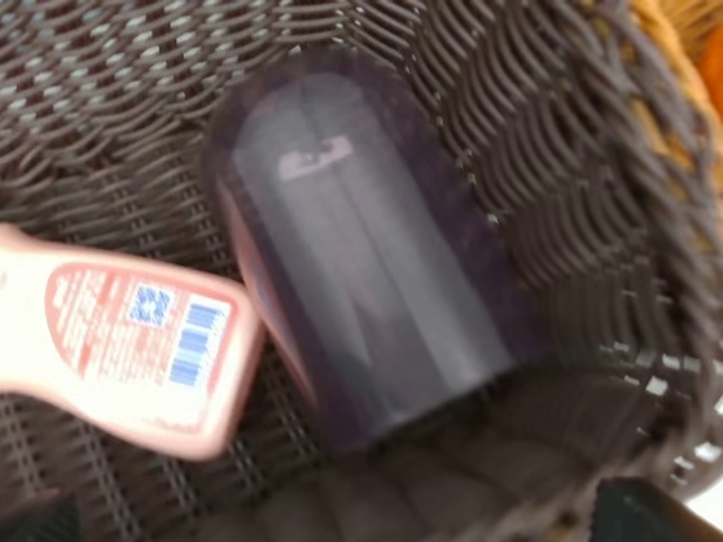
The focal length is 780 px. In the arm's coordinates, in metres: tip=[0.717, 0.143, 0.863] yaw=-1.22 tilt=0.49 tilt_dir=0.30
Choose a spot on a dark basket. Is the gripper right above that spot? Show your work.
Dark basket: pixel (51, 117)
Where the gripper would land: (313, 446)
Error right in the picture ≈ -0.078 m
Error up in the picture ≈ 0.100 m
Picture right, in the arm's axes = (cos(yaw), sin(yaw)) = (cos(-1.22), sin(-1.22)) = (0.344, -0.939)
Picture up, in the arm's axes = (-sin(yaw), cos(yaw)) = (0.939, 0.344)
Move = error right · picture right + error up · picture up = -0.078 · (0.344, -0.939) + 0.100 · (0.939, 0.344) = (0.067, 0.108) m
New position = tip + move = (0.717, 0.143) + (0.067, 0.108) = (0.784, 0.251) m
Length of the move = √(0.067² + 0.108²) = 0.127 m
Lined up (within 0.02 m)? 0.127 ≥ 0.02, so no
